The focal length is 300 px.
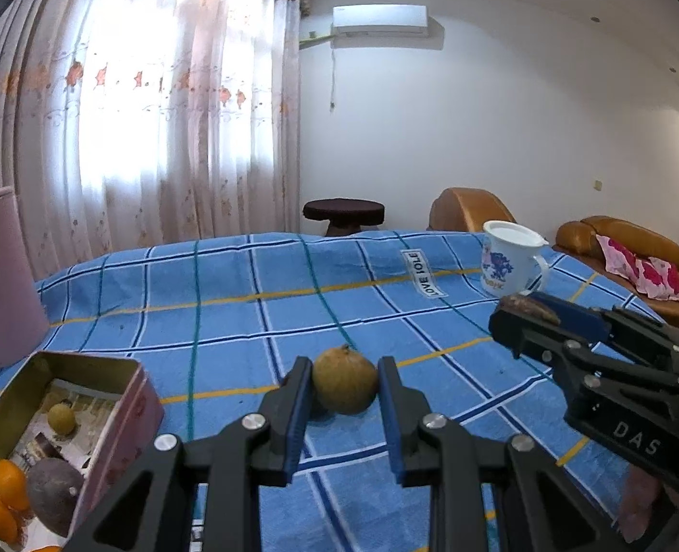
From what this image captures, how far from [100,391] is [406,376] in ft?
0.925

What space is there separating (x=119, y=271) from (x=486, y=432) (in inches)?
18.33

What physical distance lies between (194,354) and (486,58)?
2.870 meters

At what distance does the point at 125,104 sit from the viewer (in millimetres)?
800

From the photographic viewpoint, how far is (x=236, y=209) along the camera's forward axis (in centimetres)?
170.5

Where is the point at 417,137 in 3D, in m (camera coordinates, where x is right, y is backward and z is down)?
(0.645, -2.225, -1.169)

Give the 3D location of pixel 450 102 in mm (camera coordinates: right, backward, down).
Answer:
(922, -2036, -1475)

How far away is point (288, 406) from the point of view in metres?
0.084

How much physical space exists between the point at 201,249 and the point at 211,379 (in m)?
0.217

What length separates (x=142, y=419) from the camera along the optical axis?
0.152 meters

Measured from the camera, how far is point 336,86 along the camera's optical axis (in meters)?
2.184

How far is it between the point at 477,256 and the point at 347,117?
225.8 cm

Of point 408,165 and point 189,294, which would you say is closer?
point 189,294

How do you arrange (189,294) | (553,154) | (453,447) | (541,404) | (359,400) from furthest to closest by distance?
1. (553,154)
2. (189,294)
3. (541,404)
4. (359,400)
5. (453,447)

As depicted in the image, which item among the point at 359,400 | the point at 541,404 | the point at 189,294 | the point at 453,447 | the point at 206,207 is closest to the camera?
the point at 453,447

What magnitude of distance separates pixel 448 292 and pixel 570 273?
22.4cm

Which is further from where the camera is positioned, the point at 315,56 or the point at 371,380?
the point at 315,56

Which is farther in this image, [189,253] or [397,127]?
[397,127]

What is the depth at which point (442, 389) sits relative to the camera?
22.3 centimetres

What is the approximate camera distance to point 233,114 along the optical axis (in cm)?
151.6

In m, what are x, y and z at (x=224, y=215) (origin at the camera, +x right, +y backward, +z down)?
(-0.668, -1.603, -0.356)

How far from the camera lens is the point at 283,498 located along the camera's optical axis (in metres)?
0.134

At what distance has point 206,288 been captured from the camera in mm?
354
